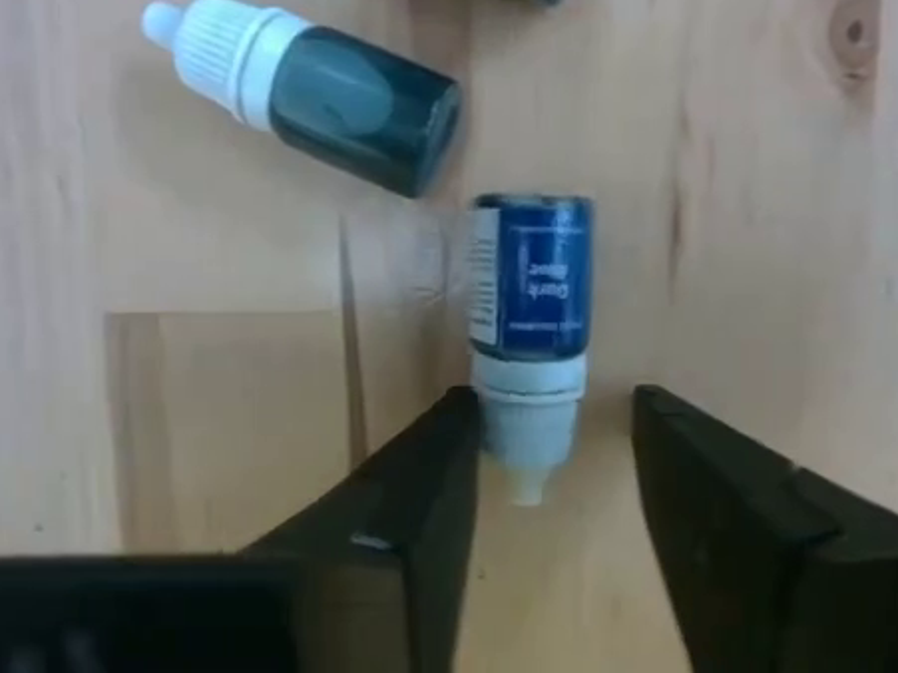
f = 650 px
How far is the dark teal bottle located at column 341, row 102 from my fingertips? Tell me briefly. It's 6.1cm.
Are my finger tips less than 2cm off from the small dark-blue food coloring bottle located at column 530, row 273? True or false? false
